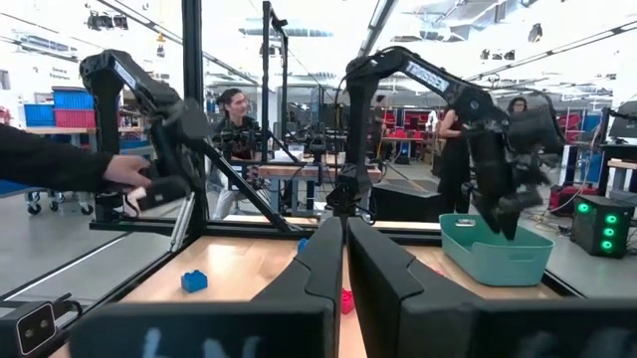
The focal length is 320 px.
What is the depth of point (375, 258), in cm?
7.7
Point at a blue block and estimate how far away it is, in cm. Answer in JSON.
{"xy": [193, 278], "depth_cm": 54.3}
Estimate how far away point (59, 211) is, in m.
4.23
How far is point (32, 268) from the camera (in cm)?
267.0
